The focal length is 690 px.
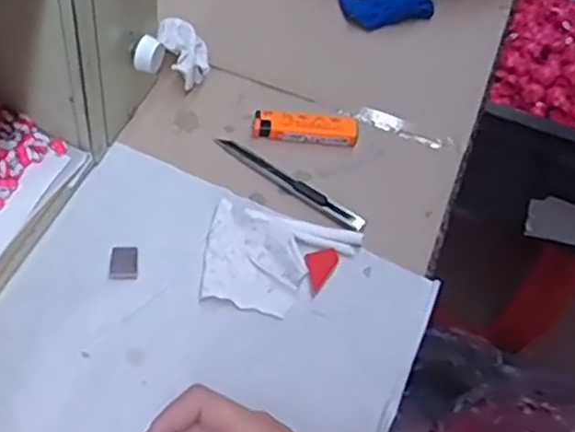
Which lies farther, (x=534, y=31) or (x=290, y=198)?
(x=534, y=31)

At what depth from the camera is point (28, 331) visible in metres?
0.422

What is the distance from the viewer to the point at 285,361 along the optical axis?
1.471 feet

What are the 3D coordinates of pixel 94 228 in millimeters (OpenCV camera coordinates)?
(-137, 9, 475)

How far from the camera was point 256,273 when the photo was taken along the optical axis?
477mm

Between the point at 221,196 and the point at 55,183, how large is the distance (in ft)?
0.398

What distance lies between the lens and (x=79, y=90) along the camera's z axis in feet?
1.488

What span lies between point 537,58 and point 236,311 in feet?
2.029

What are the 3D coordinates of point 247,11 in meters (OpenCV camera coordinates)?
(-0.053, -0.249, 0.857)

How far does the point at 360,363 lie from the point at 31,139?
0.913 feet

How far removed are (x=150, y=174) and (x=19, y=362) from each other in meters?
0.176

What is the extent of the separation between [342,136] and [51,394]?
0.961 feet

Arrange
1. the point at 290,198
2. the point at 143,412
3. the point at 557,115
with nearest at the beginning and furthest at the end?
the point at 143,412, the point at 290,198, the point at 557,115

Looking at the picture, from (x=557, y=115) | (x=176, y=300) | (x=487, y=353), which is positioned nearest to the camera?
(x=176, y=300)

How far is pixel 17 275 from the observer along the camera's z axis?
1.436 ft

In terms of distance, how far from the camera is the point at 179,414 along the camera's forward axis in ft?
1.126

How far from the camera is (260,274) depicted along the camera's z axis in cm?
47.6

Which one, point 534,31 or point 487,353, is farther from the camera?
point 487,353

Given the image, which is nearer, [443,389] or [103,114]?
[103,114]

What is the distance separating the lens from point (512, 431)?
107.2 cm

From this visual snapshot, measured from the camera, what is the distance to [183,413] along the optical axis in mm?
343

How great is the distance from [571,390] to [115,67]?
861mm

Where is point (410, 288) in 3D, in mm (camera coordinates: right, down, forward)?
(81, 50, 496)
